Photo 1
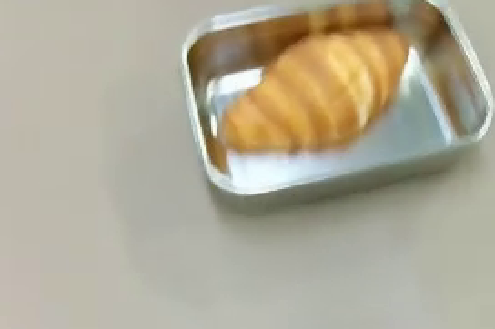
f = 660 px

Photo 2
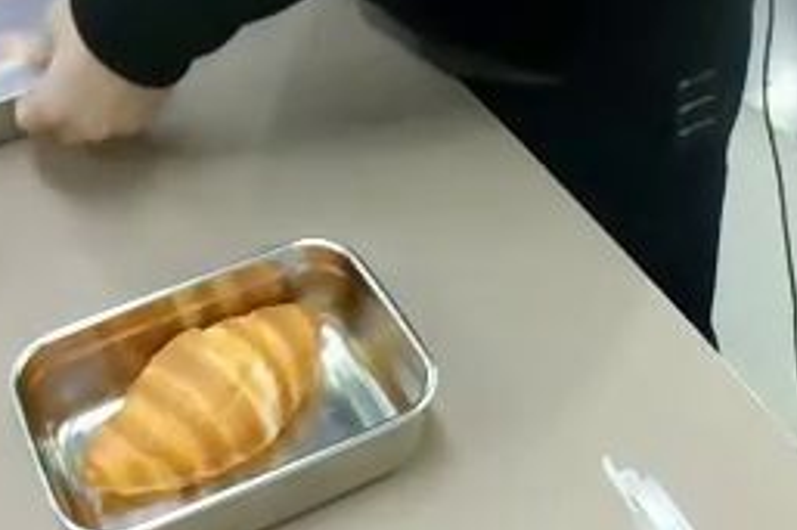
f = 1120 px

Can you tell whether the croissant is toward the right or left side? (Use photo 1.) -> Right.
